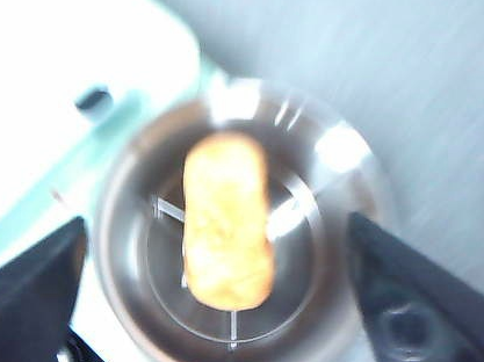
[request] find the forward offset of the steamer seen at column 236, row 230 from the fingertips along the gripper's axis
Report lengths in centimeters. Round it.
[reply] 12 centimeters from the fingertips.
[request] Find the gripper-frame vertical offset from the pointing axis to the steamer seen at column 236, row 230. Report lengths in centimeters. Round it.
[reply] Go 9 centimeters down.
